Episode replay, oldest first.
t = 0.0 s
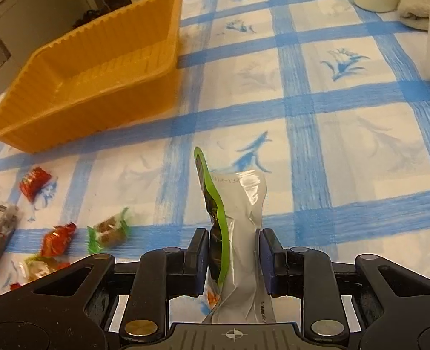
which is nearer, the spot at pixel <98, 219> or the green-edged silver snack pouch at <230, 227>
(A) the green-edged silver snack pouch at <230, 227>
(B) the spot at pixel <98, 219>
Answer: A
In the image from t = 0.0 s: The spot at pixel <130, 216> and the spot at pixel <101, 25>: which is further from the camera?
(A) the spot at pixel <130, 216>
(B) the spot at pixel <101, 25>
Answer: B
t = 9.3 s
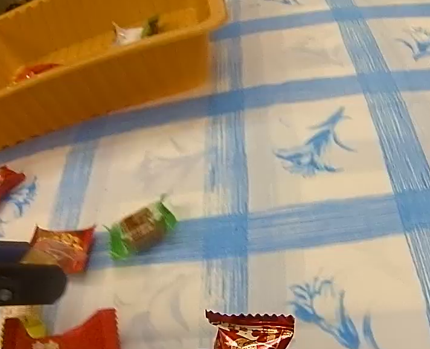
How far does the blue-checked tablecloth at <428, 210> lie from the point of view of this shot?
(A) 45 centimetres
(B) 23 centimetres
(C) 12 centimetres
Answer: B
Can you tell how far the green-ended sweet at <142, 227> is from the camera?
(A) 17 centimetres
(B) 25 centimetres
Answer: B
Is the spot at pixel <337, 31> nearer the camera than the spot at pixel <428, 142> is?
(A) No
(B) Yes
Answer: A
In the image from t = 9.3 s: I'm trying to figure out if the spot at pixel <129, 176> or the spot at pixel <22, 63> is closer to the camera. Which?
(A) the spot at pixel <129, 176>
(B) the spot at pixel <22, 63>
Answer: A
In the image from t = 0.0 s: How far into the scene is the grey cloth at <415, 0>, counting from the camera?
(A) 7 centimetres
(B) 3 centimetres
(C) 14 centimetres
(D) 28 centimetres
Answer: D
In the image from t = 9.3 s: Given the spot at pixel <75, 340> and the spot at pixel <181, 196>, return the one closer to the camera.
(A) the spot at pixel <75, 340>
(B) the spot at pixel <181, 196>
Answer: A
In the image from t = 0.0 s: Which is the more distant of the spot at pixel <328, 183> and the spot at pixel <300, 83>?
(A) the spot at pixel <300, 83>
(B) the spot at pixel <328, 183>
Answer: A
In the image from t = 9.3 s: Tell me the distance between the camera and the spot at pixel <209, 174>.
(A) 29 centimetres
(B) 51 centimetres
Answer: A
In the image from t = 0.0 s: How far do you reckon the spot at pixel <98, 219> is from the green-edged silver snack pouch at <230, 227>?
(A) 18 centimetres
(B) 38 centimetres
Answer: A
